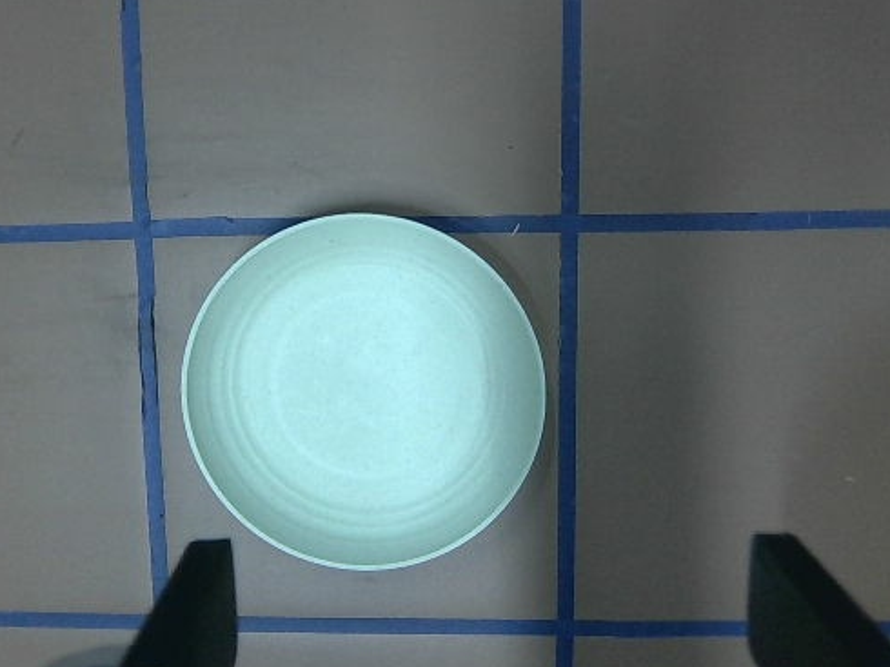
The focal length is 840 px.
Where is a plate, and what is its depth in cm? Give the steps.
Location: (364, 389)
Edges: (182, 391), (545, 391)
Size in pixels = 545 - 182 = 363 px
Real size: about 20.1 cm
Distance from the camera = focal length * real size / size in pixels = 840 * 20.1 / 363 = 46.5 cm
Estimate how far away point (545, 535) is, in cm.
49.0
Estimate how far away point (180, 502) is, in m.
0.499
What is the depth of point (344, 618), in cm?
50.2
